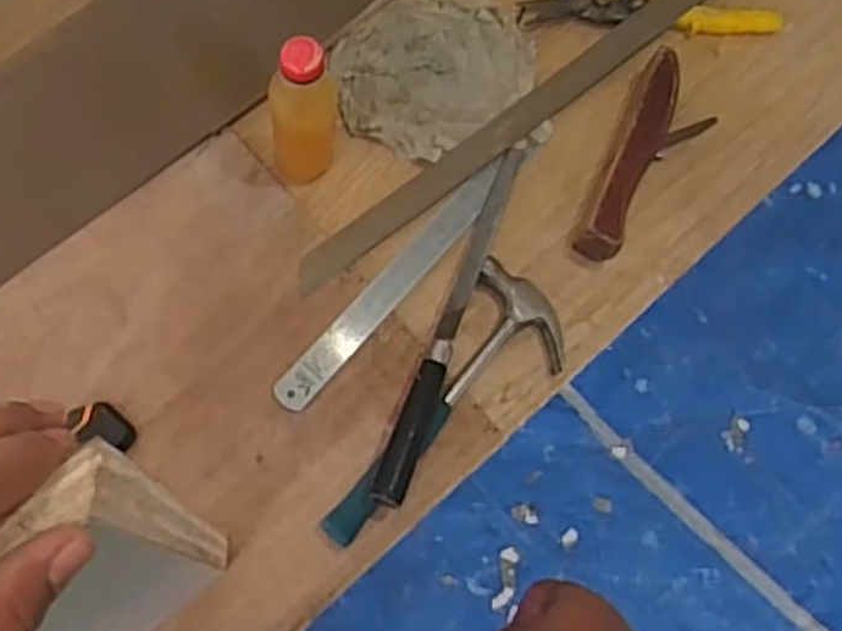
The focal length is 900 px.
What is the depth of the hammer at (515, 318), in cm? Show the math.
Edge pixels: (515, 275), (344, 548)
Real size across the line of sight ≈ 24.5 cm
Apparent size = √((515 - 344)² + (548 - 275)²) = 322 px
Distance from the camera = focal length × real size / apparent size = 900 × 24.5 / 322 = 68.5 cm
